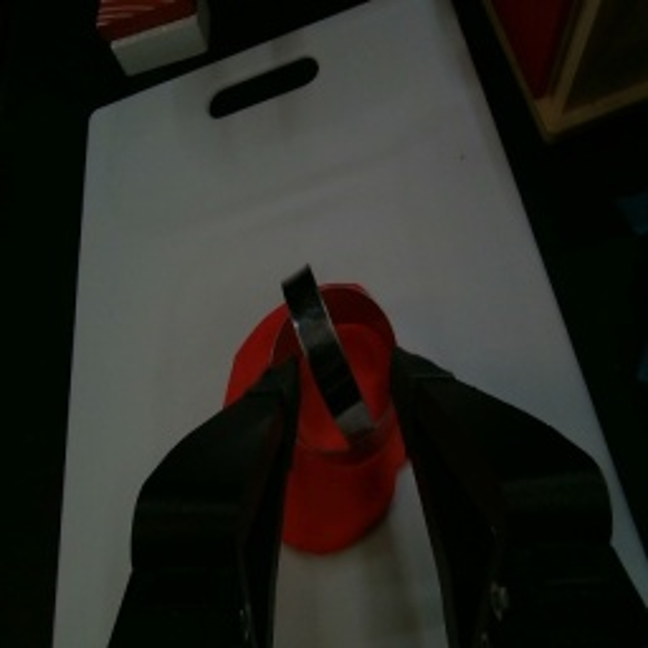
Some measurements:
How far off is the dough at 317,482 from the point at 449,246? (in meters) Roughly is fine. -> 0.12
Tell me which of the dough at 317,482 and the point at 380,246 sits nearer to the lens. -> dough at 317,482
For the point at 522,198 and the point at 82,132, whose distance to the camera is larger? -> point at 82,132
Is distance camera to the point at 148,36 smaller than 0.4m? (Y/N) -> Y
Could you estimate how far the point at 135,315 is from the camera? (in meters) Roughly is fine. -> 0.25
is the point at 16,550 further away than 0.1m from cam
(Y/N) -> Y
